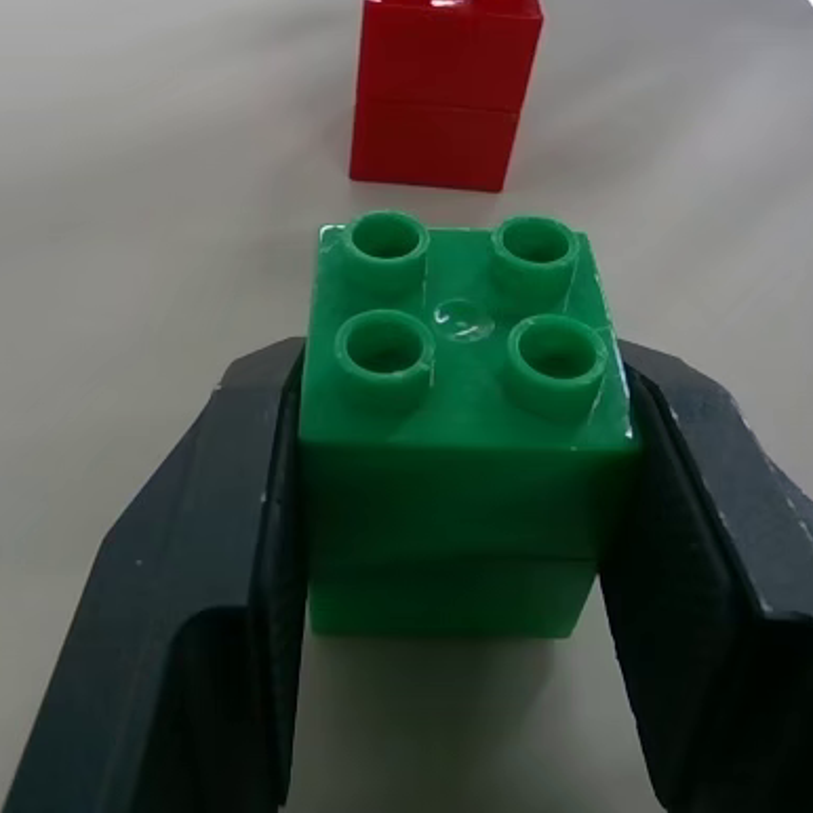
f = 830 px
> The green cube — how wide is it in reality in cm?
About 3.0 centimetres
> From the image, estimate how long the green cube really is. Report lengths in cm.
About 4.6 centimetres
